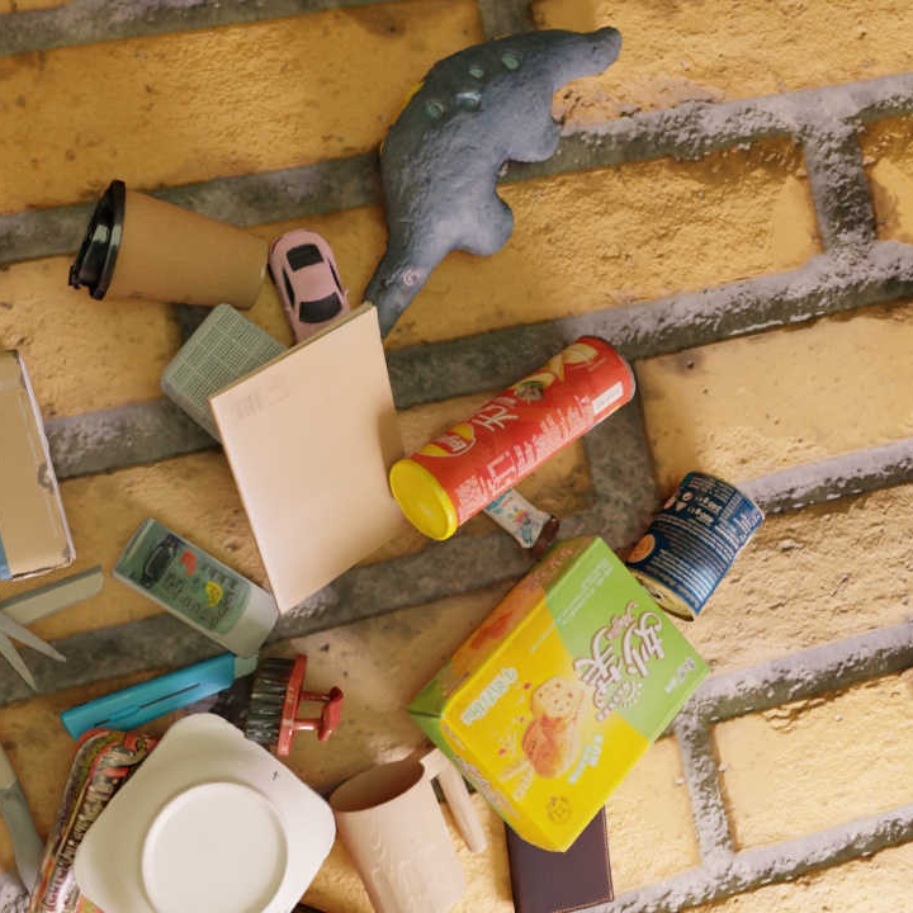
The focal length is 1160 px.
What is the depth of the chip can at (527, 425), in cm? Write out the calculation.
Opposite edges: (404, 516), (619, 353)
Physical size across the line of sight: about 22.1 cm
Size in pixels = sqrt((619 - 404)^2 + (516 - 353)^2) = 270 px
Distance = focal length * physical size / size in pixels = 1160 * 22.1 / 270 = 94.9 cm
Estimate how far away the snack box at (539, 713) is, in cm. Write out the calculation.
Opposite edges: (649, 594), (472, 787)
Physical size across the line of sight: about 21.6 cm
Size in pixels = sqrt((649 - 472)^2 + (787 - 594)^2) = 262 px
Distance = focal length * physical size / size in pixels = 1160 * 21.6 / 262 = 95.6 cm
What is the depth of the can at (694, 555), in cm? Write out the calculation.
Opposite edges: (738, 489), (656, 602)
Physical size across the line of sight: about 12.0 cm
Size in pixels = sqrt((738 - 656)^2 + (602 - 489)^2) = 140 px
Distance = focal length * physical size / size in pixels = 1160 * 12.0 / 140 = 99.4 cm
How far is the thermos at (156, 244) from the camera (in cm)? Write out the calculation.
Opposite edges: (85, 231), (257, 299)
Physical size across the line of sight: about 14.4 cm
Size in pixels = sqrt((257 - 85)^2 + (299 - 231)^2) = 185 px
Distance = focal length * physical size / size in pixels = 1160 * 14.4 / 185 = 90.3 cm
